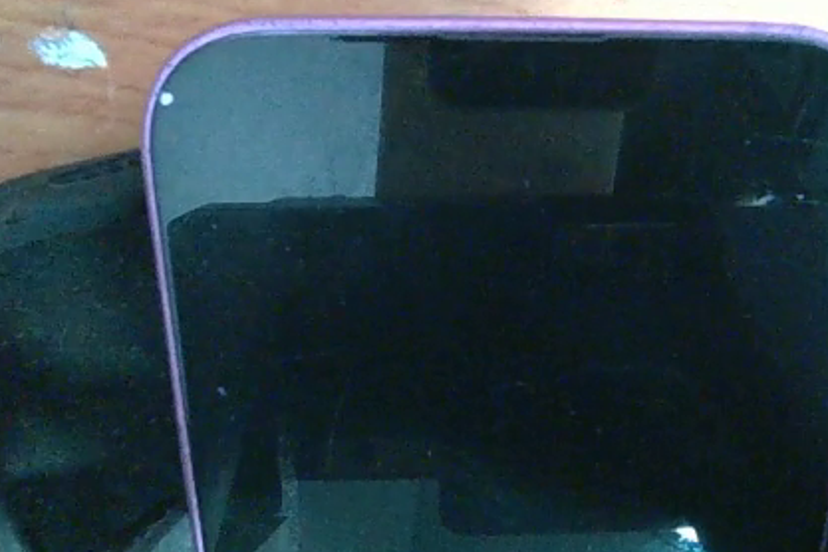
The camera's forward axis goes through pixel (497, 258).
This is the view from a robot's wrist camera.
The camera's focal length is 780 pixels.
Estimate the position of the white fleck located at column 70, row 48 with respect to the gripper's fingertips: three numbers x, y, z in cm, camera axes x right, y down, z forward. (-4.4, -5.6, -1.8)
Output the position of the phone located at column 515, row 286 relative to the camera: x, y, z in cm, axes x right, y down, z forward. (0.2, 0.3, 7.7)
